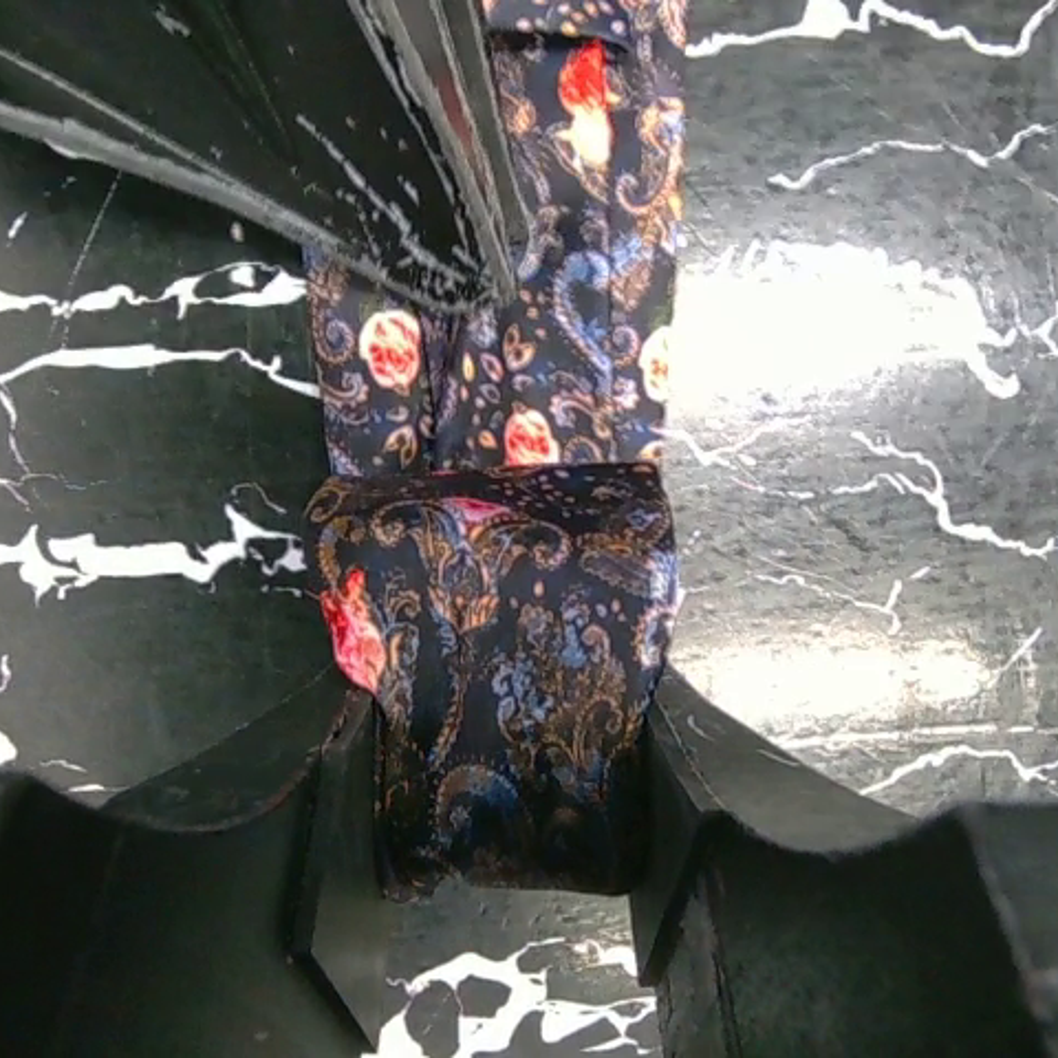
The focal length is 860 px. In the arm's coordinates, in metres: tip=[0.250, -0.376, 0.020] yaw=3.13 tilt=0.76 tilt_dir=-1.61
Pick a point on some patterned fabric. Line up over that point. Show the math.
Patterned fabric: at (499, 600)
Where the gripper would land: (519, 648)
Gap right in the picture ≈ -0.003 m
Gap up in the picture ≈ 0.015 m
Picture right, in the arm's axes = (cos(yaw), sin(yaw)) = (cos(3.13), sin(3.13)) = (-1.000, 0.012)
Picture up, in the arm's axes = (-sin(yaw), cos(yaw)) = (-0.012, -1.000)
Move = gap right × picture right + gap up × picture up = -0.003 × (-1.000, 0.012) + 0.015 × (-0.012, -1.000) = (0.003, -0.015) m
Target = tip + move = (0.250, -0.376) + (0.003, -0.015) = (0.253, -0.391) m
Distance to move = √(0.003² + (-0.015)²) = 0.015 m
Lined up before moving (within 0.02 m)? 0.015 < 0.02, so yes
